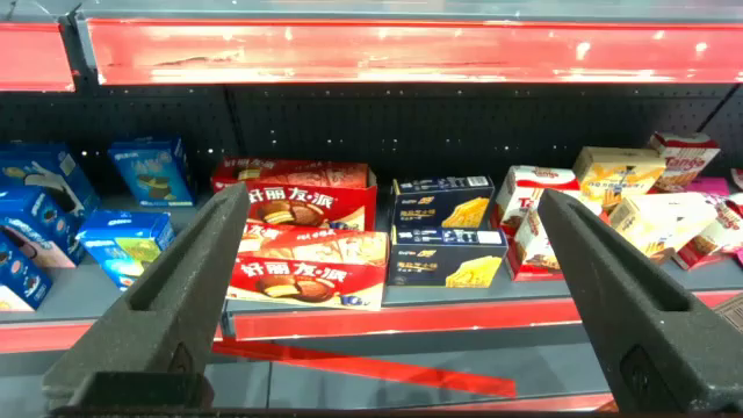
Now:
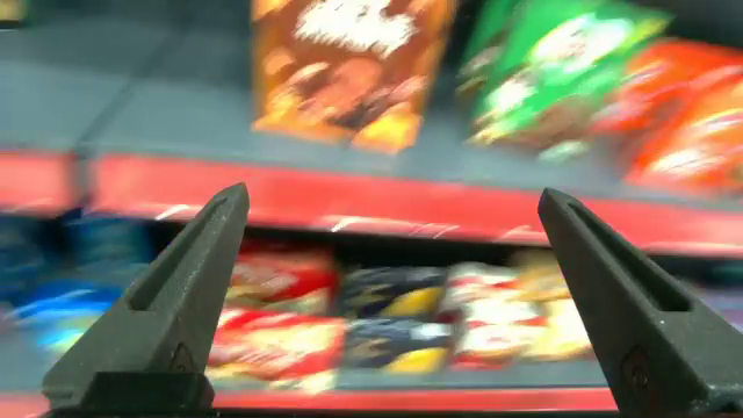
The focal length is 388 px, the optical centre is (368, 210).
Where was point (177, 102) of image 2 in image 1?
out of view
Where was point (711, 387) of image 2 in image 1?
on the gripper
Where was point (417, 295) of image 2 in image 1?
[467, 209]
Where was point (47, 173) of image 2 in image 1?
[36, 54]
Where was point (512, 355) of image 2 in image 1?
hidden
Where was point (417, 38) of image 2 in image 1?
out of view
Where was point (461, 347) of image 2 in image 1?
[521, 256]
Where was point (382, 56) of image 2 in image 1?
out of view
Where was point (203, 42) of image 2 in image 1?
out of view
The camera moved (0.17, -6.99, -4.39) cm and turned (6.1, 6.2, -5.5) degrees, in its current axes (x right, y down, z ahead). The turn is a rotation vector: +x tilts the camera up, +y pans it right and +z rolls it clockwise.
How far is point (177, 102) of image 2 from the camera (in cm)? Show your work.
Match in image 1: out of view, so can't triangulate
Estimated depth ≈ 34.9 cm
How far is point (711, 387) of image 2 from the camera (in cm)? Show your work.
Match in image 1: it moves with the camera, so can't triangulate
Estimated depth ≈ 6.5 cm
